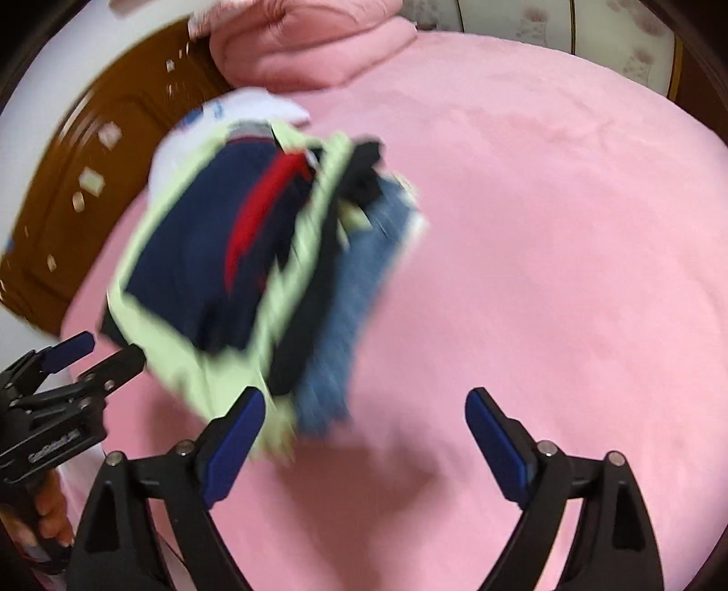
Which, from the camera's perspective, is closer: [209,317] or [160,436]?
[209,317]

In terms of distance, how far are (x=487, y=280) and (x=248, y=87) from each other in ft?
3.18

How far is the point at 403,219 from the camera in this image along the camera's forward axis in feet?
0.82

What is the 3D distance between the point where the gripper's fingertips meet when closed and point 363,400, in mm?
152

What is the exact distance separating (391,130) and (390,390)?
441mm

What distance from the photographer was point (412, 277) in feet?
1.01

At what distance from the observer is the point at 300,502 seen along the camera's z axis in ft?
0.80

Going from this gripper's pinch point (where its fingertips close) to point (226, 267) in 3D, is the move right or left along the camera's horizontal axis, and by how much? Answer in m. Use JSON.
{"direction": "left", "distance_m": 0.102}

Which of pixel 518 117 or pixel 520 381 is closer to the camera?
pixel 520 381

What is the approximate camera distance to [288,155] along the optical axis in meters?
0.21

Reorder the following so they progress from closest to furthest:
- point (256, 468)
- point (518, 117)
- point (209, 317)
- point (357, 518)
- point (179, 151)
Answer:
point (209, 317) → point (357, 518) → point (256, 468) → point (518, 117) → point (179, 151)

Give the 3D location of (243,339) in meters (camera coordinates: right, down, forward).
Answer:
(-0.089, 0.021, 0.196)

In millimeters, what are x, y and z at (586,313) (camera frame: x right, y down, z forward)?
(242, 2, 232)

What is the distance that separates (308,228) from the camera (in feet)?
0.66

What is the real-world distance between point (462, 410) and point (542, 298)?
14.6 cm

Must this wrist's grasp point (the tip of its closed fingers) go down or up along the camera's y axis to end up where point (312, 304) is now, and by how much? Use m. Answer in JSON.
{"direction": "up", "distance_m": 0.041}

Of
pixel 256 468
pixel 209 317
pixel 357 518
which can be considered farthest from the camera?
pixel 256 468

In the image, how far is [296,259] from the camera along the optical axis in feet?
0.67

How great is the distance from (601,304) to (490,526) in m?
0.26

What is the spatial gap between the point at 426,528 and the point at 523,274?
283mm

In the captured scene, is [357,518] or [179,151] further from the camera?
[179,151]

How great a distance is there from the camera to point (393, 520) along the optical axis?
0.704 ft

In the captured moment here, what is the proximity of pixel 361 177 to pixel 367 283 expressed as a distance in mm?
91

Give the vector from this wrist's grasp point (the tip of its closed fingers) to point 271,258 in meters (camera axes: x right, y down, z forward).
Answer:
(-0.072, -0.077, 0.079)

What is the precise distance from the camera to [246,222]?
0.19m

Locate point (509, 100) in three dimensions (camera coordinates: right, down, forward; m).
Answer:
(0.316, -0.452, 0.409)

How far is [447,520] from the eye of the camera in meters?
0.20
